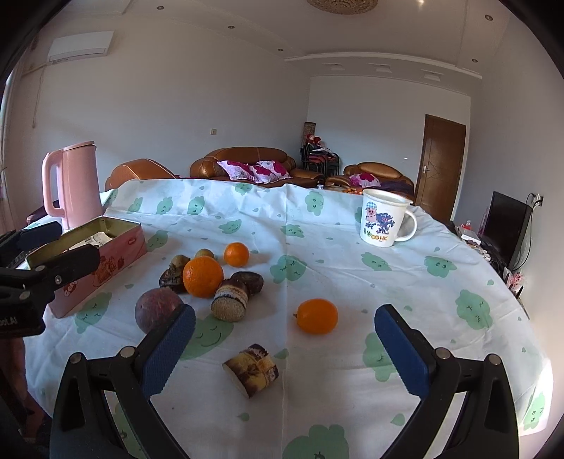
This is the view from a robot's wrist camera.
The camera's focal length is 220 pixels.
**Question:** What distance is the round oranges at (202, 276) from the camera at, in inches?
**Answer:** 8.5

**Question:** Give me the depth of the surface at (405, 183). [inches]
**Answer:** 124.8

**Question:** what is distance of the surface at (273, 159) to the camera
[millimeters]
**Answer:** 3424

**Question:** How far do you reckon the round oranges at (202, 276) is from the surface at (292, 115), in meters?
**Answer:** 4.642

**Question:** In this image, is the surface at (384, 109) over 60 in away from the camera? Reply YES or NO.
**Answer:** YES

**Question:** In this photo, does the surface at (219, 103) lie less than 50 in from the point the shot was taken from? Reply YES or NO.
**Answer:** NO

